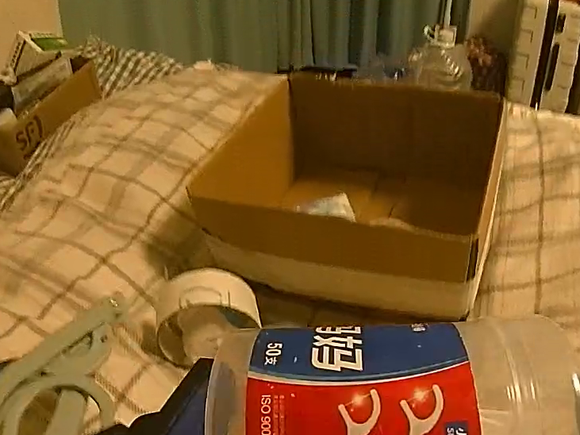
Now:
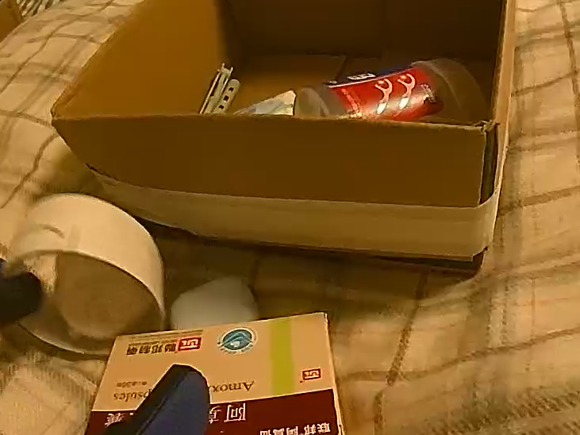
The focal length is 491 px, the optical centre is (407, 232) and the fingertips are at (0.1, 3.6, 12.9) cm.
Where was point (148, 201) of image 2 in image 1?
[246, 261]
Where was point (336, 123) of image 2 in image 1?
[378, 228]
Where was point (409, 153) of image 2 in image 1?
[423, 250]
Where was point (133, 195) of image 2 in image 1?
[236, 255]
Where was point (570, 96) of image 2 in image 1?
[536, 218]
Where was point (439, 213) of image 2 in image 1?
[439, 286]
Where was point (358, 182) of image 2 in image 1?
[392, 264]
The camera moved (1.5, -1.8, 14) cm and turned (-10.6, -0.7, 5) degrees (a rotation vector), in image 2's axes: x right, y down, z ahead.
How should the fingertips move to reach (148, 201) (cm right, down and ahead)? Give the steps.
Same point in image 1: (246, 261)
Lens distortion: too large to triangulate
Depth ~ 23.1 cm
Right of the camera ~ -13.6 cm
Down from the camera ~ -1.6 cm
From the fingertips = (right, down, depth) - fingertips = (-13.6, -1.6, 23.1) - (0.1, 3.6, 12.9) = (-13.7, -5.2, 10.2) cm
Would the fingertips close on that exact spot? no
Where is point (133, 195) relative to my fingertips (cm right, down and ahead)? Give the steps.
Same point in image 1: (236, 255)
Lens distortion: too large to triangulate
Depth ~ 23.1 cm
Right of the camera ~ -14.6 cm
Down from the camera ~ -2.0 cm
From the fingertips = (right, down, depth) - fingertips = (-14.6, -2.0, 23.1) - (0.1, 3.6, 12.9) = (-14.7, -5.6, 10.2) cm
Would the fingertips close on that exact spot? no
